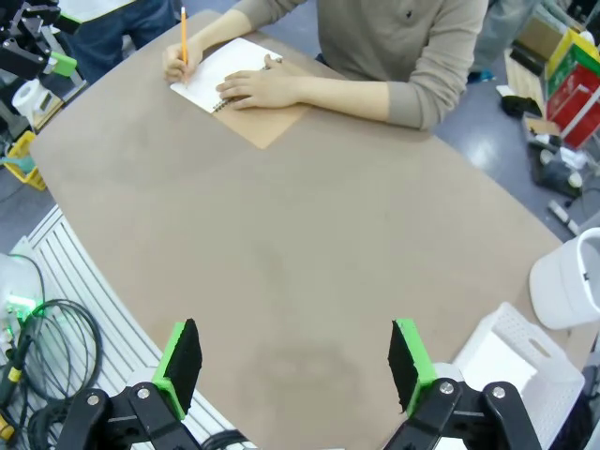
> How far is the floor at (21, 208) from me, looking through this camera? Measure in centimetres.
I'd say 154.1 cm.
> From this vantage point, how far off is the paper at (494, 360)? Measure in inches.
Looks like 17.5 in.
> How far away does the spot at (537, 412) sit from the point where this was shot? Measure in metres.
About 0.396 m from the camera.
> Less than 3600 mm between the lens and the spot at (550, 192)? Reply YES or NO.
YES
